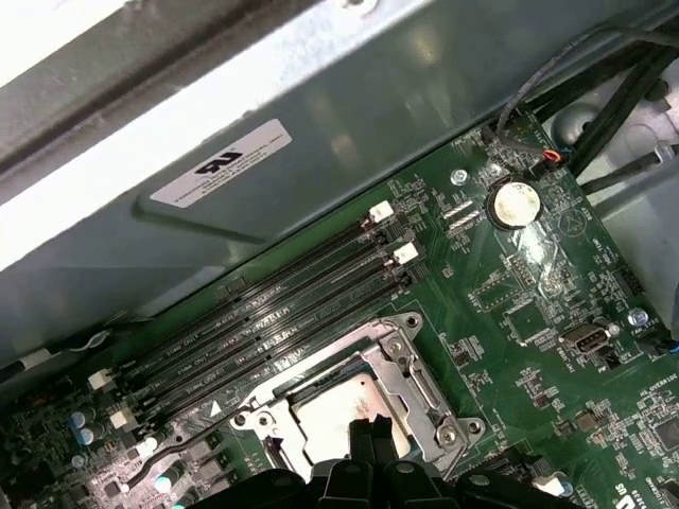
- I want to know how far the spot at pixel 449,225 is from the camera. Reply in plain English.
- From where the picture was taken, the spot at pixel 449,225 is about 7.6 inches away.
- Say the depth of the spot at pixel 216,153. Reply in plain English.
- Measured from the camera, the spot at pixel 216,153 is 3.2 inches away.
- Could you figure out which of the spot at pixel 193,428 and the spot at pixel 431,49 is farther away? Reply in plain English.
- Ranking the spot at pixel 193,428 and the spot at pixel 431,49 by depth, the farther comes out as the spot at pixel 193,428.
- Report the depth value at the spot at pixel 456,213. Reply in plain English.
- The camera depth at the spot at pixel 456,213 is 7.6 inches.
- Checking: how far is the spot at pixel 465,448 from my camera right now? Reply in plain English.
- As far as I can tell, the spot at pixel 465,448 is 7.4 inches from the camera.
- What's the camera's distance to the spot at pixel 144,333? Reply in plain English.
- The camera sees the spot at pixel 144,333 at a depth of 8.0 inches.
